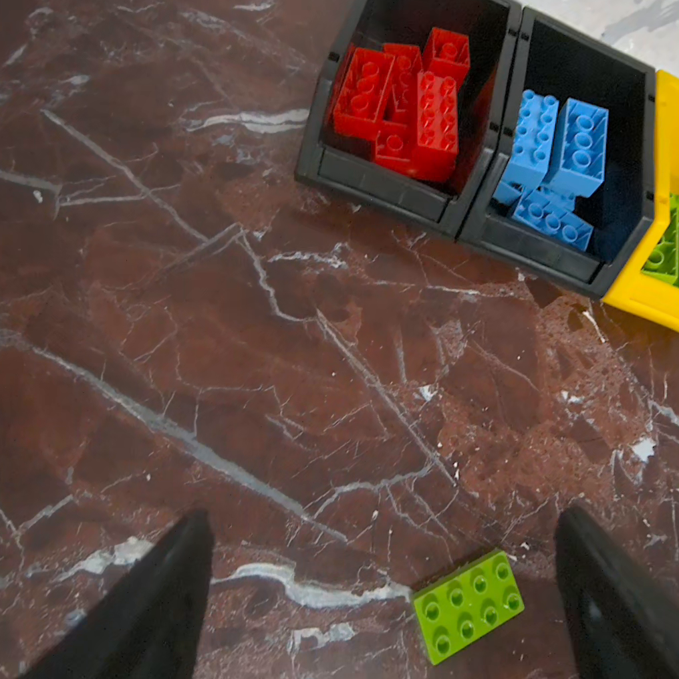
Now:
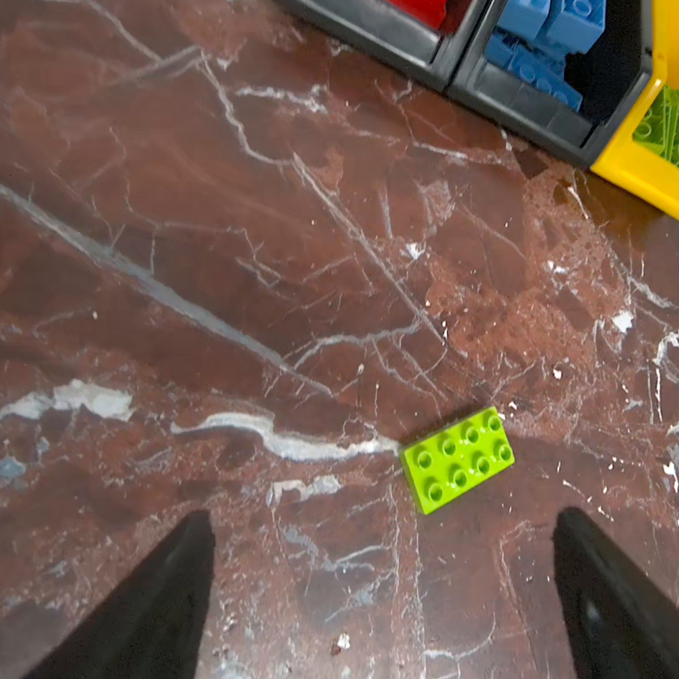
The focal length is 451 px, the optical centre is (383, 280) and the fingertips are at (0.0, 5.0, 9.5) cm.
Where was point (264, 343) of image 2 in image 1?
[288, 494]
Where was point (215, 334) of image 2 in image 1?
[246, 488]
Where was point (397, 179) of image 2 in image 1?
[411, 323]
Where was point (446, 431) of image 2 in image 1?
[456, 578]
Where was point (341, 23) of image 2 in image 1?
[357, 195]
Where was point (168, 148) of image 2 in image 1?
[211, 319]
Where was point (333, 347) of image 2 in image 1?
[349, 494]
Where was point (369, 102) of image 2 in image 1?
[386, 252]
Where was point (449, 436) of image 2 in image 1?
[458, 584]
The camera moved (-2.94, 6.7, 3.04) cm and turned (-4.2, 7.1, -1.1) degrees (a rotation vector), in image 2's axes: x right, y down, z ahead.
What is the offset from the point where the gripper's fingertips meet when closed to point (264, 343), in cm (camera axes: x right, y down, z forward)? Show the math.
Same point in image 1: (288, 494)
Lens distortion: small, but non-square pixels can throw off triangulation
Estimated depth: about 23.5 cm
Right of the camera: about -6.2 cm
Down from the camera: about 3.1 cm
From the fingertips = (right, down, depth) - fingertips = (-6.2, 3.1, 23.5) - (0.0, 5.0, 9.5) = (-6.2, -1.9, 14.0) cm
Between the fingers? no
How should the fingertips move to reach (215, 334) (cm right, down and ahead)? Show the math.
Same point in image 1: (246, 488)
Lens distortion: small, but non-square pixels can throw off triangulation
Estimated depth: about 22.7 cm
Right of the camera: about -8.5 cm
Down from the camera: about 2.5 cm
From the fingertips = (right, down, depth) - fingertips = (-8.5, 2.5, 22.7) - (0.0, 5.0, 9.5) = (-8.5, -2.5, 13.2) cm
Between the fingers? no
